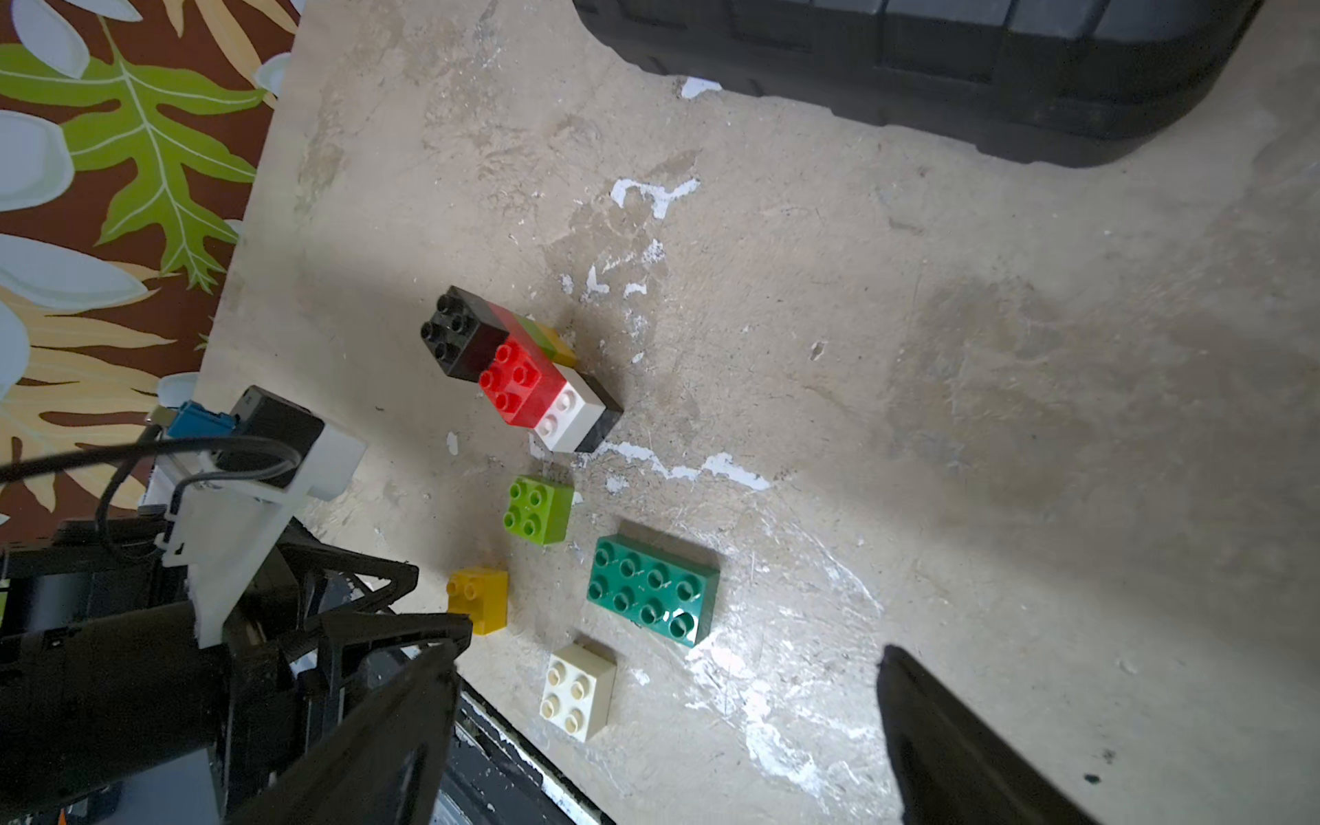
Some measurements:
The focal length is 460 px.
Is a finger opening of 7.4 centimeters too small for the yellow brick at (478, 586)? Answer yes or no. no
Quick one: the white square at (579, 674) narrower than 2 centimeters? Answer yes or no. no
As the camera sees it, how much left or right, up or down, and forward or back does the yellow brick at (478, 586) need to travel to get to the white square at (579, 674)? 6.7 centimeters right, 3.0 centimeters down, 3.8 centimeters back
